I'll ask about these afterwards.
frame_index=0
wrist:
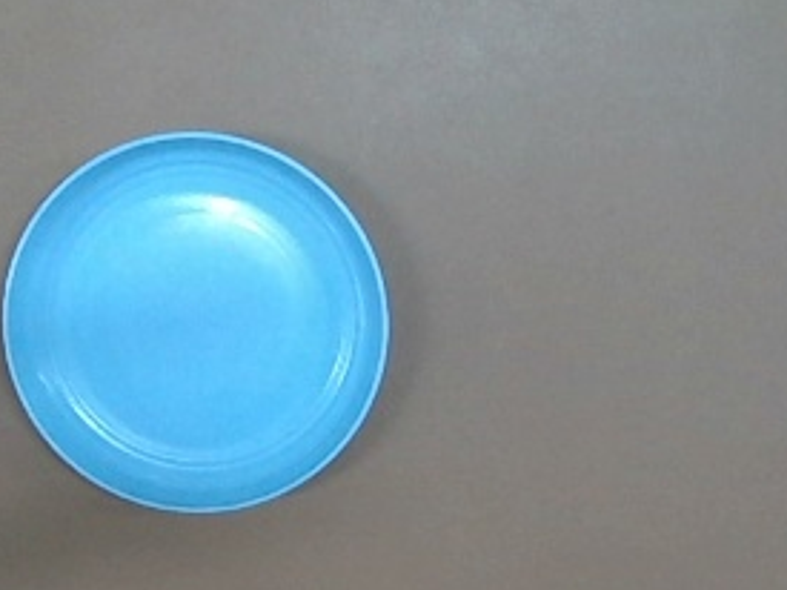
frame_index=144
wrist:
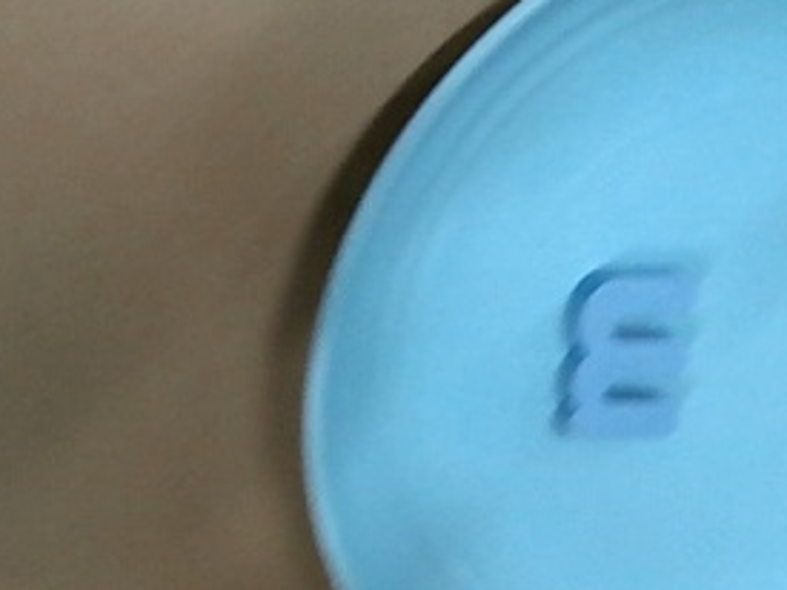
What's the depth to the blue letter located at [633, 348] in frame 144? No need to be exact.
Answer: 0.23 m from the camera.
